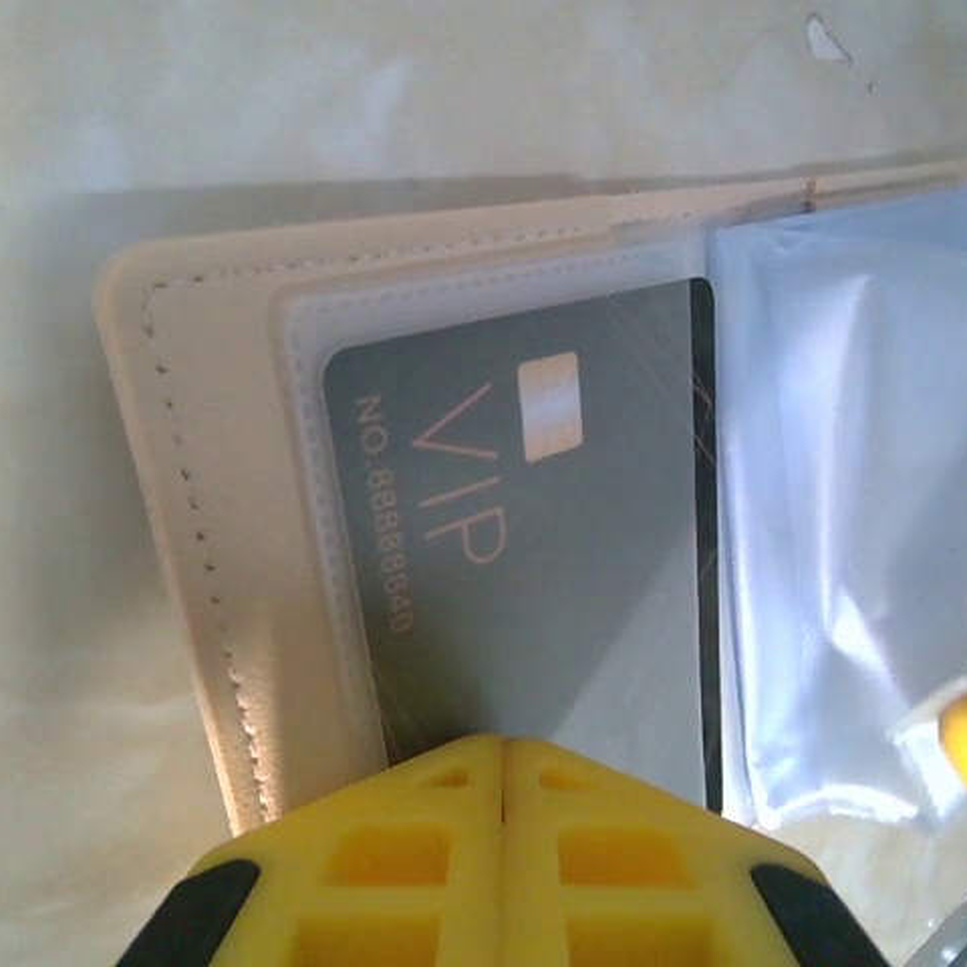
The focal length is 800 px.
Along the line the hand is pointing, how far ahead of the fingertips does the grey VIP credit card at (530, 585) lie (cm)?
1.3 cm
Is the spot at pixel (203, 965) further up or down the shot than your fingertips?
down
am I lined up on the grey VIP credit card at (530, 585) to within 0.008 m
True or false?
false
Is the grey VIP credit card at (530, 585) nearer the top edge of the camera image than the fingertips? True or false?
true
